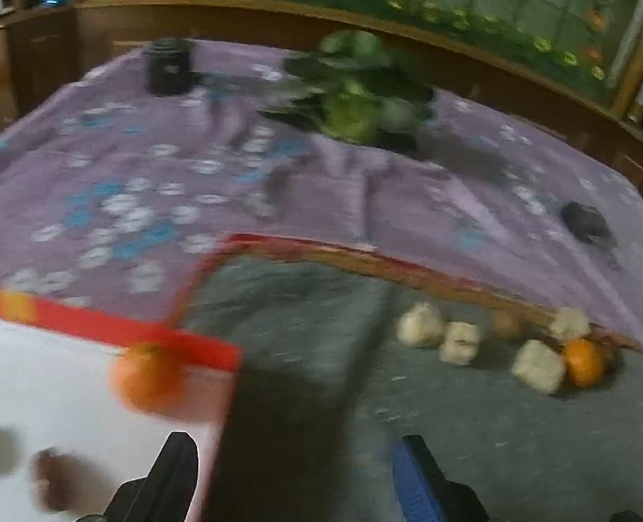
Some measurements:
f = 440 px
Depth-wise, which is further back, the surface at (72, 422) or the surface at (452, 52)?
surface at (452, 52)
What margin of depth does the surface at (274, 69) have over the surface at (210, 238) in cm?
28.3
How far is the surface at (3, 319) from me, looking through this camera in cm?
20.6
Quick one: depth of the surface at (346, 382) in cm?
22.8
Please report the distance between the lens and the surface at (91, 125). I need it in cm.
40.5
